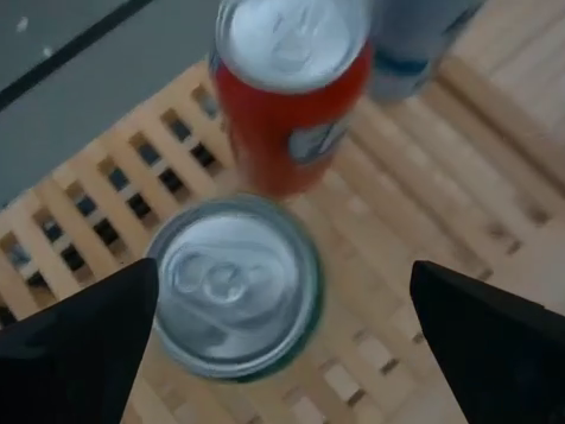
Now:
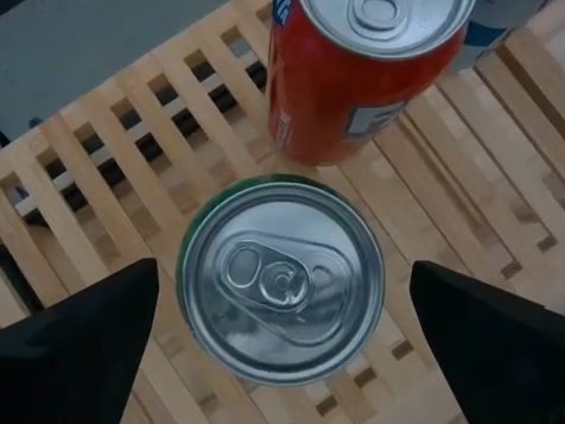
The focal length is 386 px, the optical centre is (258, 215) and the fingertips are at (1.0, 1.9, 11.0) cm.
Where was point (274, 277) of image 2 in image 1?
[216, 280]
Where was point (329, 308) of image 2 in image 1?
[269, 301]
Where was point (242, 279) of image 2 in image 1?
[189, 285]
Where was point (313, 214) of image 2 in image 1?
[248, 222]
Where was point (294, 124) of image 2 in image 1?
[252, 157]
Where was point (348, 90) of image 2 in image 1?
[284, 122]
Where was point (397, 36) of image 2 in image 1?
[311, 70]
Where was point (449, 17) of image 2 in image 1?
[349, 48]
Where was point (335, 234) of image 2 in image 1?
[268, 237]
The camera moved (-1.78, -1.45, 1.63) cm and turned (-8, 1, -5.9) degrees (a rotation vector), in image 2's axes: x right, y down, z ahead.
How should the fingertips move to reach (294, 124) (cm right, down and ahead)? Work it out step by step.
Match in image 1: (252, 157)
Lens distortion: small
Corrected for the turn = (252, 157) rotated by (8, -1, 5.9) degrees = (254, 100)
Parallax in x = 254 - 294 = -40 px
Pixels from centre = 254 - 258 = -4 px
Depth = (focal length * move right - pixels from centre * move ahead) / parallax = (386 * (-1.78) - (-4) * 1.63) / (-40) = (-687.08 - (-6.52)) / (-40) = -680.56 / (-40) = 17.0 cm
Right of the camera = (x - centre x) * depth / focal length = (294 - 258) * 17.0 / 386 = 1.6 cm
Down from the camera = (y - centre y) * depth / focal length = (124 - 215) * 17.0 / 386 = -4.0 cm
Offset = (right, down, depth) - fingertips = (1.6, -4.0, 17.0) - (1.0, 1.9, 11.0) = (0.6, -5.9, 6.0) cm
Between the fingers? no
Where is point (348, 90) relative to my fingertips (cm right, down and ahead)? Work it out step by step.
Match in image 1: (284, 122)
Lens distortion: small
Corrected for the turn = (284, 122) rotated by (8, -1, 5.9) degrees = (291, 66)
Parallax in x = 291 - 348 = -57 px
Pixels from centre = 291 - 258 = 33 px
Depth = (focal length * move right - pixels from centre * move ahead) / parallax = (386 * (-1.78) - 33 * 1.63) / (-57) = (-687.08 - 53.79) / (-57) = -740.87 / (-57) = 13.0 cm
Right of the camera = (x - centre x) * depth / focal length = (348 - 258) * 13.0 / 386 = 3.0 cm
Down from the camera = (y - centre y) * depth / focal length = (90 - 215) * 13.0 / 386 = -4.2 cm
Offset = (right, down, depth) - fingertips = (3.0, -4.2, 13.0) - (1.0, 1.9, 11.0) = (2.0, -6.1, 2.0) cm
Between the fingers? no
